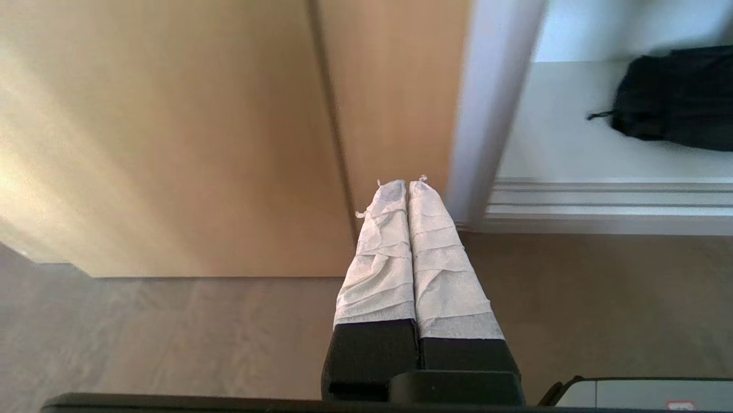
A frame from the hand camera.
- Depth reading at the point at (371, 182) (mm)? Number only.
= 569
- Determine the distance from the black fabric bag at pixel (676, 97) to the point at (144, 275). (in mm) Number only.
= 1369
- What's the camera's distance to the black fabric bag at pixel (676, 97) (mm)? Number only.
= 916
